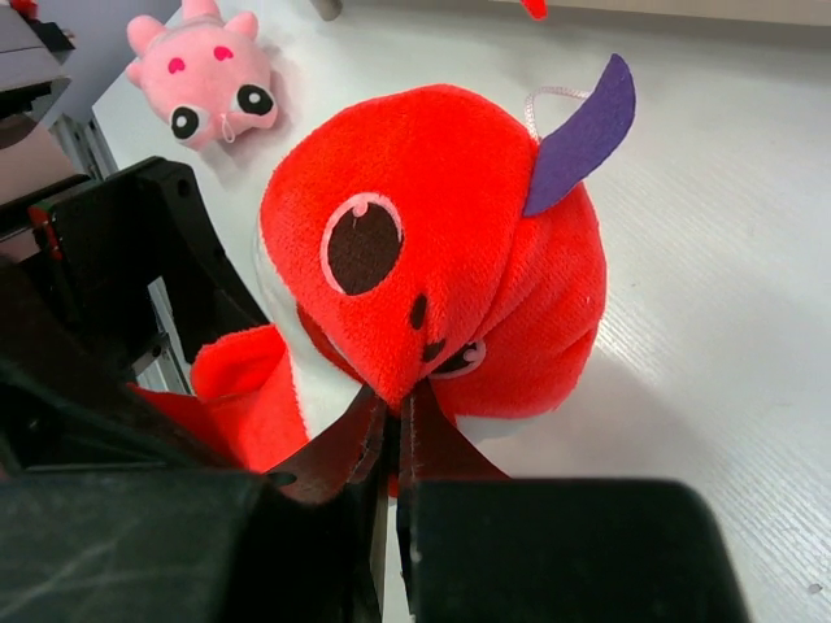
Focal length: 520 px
Operator: Find the pink toy in the camera frame (x right, y down, z forward) and report its coordinates in cm.
Robot: (-18.4, -20.8, 43.5)
Operator: Give me the signed offset of the purple tag from the camera along each of the axes x right, y down, z forward, in cm.
Robot: (3.8, -3.9, 11.5)
